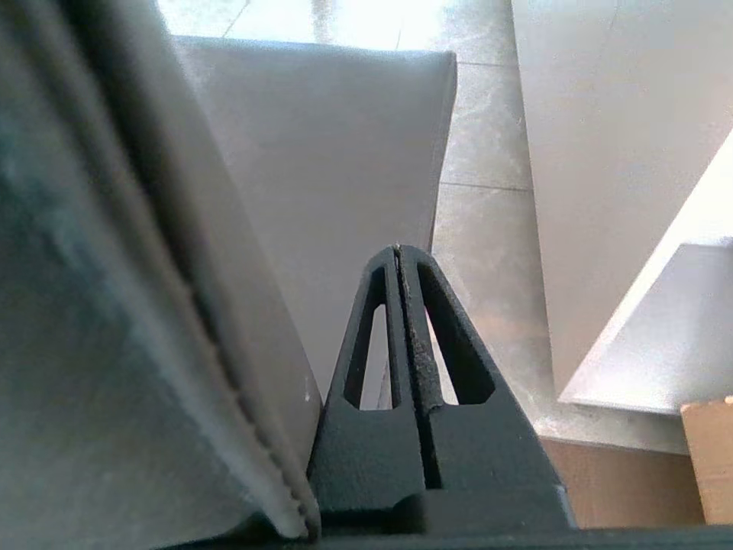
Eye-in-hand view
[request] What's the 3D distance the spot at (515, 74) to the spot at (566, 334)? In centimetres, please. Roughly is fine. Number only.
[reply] 97
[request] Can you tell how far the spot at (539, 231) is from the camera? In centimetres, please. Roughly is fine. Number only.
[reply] 104
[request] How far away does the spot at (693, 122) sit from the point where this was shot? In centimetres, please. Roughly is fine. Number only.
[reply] 48
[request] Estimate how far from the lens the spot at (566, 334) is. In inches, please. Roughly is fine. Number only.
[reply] 31
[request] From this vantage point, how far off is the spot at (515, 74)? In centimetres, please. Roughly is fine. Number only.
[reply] 146
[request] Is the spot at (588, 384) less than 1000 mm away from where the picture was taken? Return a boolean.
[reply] True
